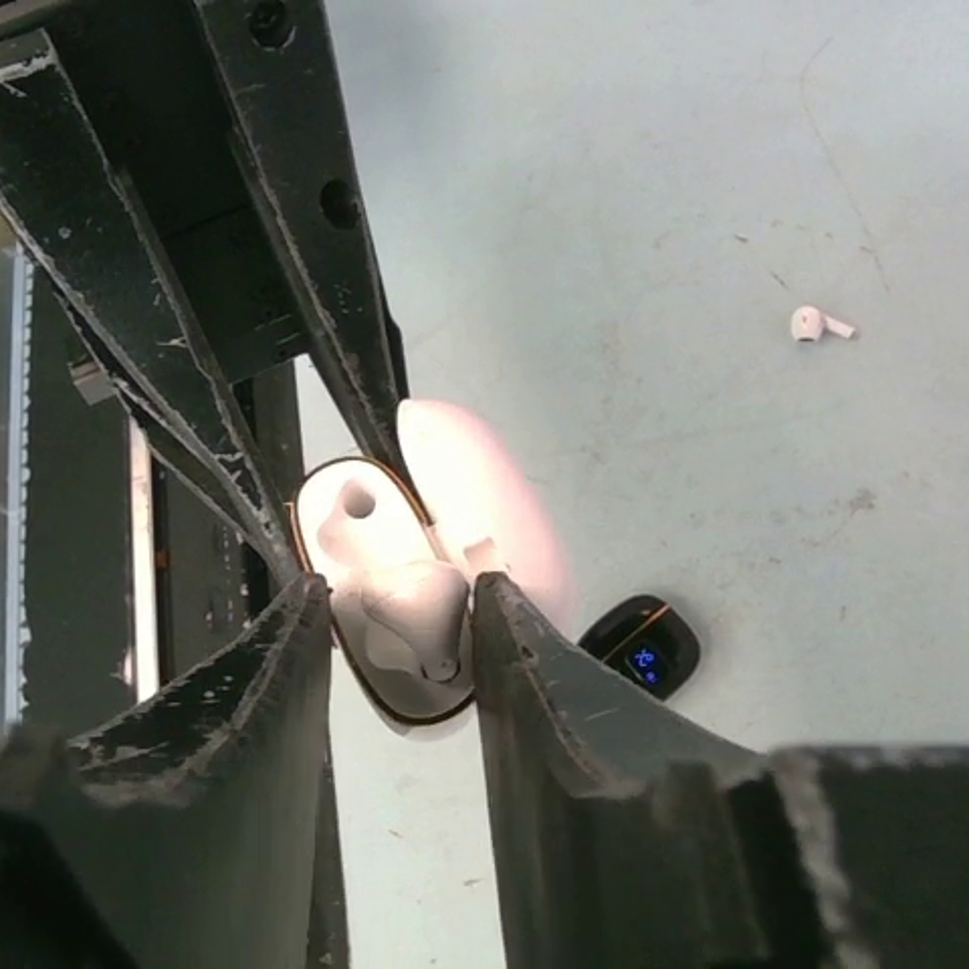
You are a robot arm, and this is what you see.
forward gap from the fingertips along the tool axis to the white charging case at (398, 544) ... 1.1 centimeters
